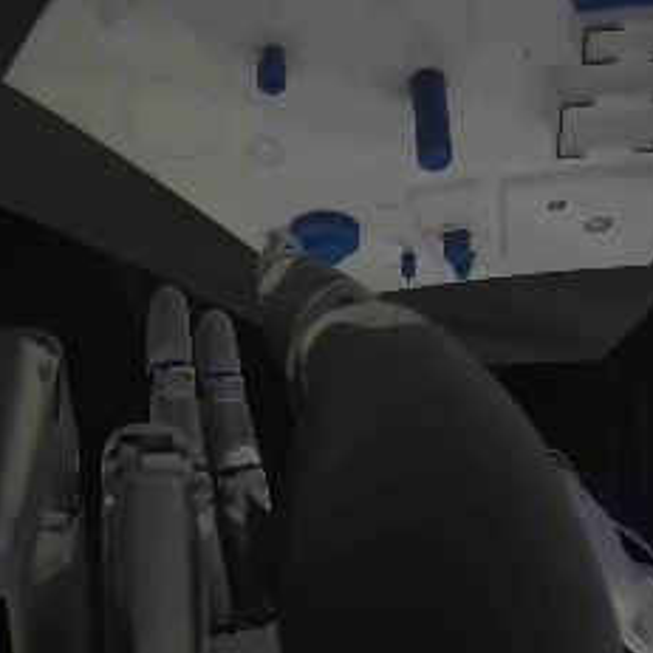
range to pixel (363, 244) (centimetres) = 35.7
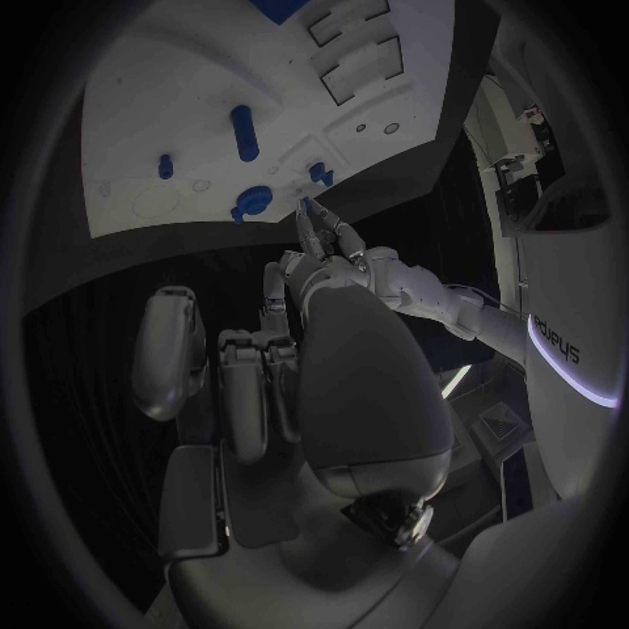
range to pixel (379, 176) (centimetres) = 34.4
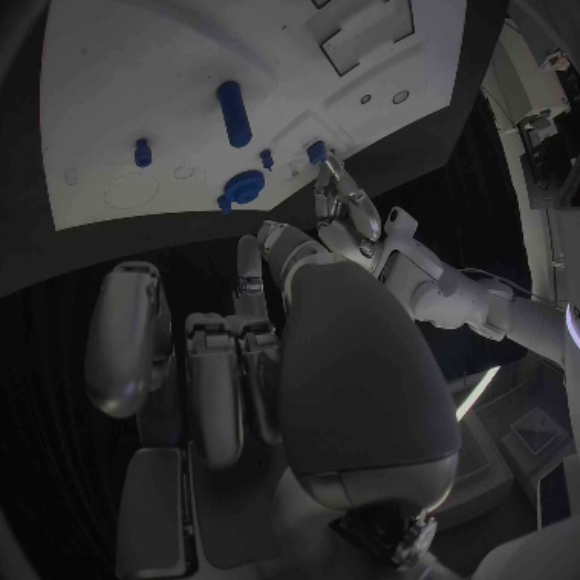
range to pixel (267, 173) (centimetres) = 29.5
